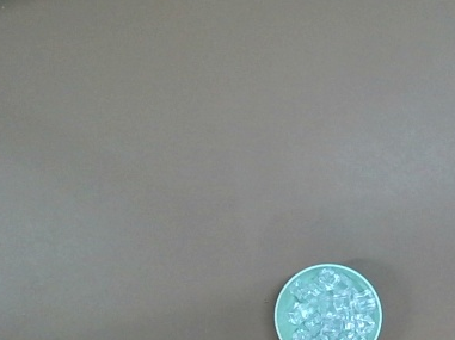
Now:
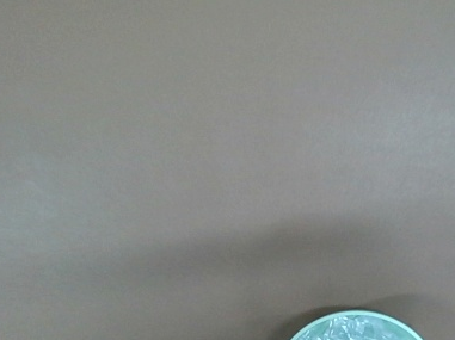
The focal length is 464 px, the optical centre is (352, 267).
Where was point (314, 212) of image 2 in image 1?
[298, 210]
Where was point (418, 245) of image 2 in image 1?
[365, 228]
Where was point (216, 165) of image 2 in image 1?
[236, 183]
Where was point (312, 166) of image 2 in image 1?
[296, 181]
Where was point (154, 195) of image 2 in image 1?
[197, 203]
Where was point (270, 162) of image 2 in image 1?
[269, 180]
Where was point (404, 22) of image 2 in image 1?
[348, 93]
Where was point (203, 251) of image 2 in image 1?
[228, 237]
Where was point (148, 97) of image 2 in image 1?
[193, 142]
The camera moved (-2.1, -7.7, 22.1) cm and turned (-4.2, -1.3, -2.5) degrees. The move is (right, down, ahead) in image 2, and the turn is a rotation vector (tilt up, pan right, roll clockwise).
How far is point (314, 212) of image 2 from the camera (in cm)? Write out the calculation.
In image 1: (298, 210)
Lens distortion: small
Without the rotation = (298, 210) rotated by (4.2, 1.3, 2.5) degrees = (311, 173)
Disparity in y = 173 - 212 = -39 px
Pixels from centre = 173 - 267 = -94 px
Depth = (focal length * move down - pixels from centre * move ahead) / disparity = (464 * (-7.7) - (-94) * 22.1) / (-39) = (-3572.8 - (-2077.4)) / (-39) = -1495.4 / (-39) = 38.3 cm
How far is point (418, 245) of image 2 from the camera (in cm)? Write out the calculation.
In image 1: (365, 228)
Lens distortion: small
Without the rotation = (365, 228) rotated by (4.2, 1.3, 2.5) degrees = (378, 194)
Disparity in y = 194 - 245 = -51 px
Pixels from centre = 194 - 267 = -73 px
Depth = (focal length * move down - pixels from centre * move ahead) / disparity = (464 * (-7.7) - (-73) * 22.1) / (-51) = (-3572.8 - (-1613.3)) / (-51) = -1959.5 / (-51) = 38.4 cm
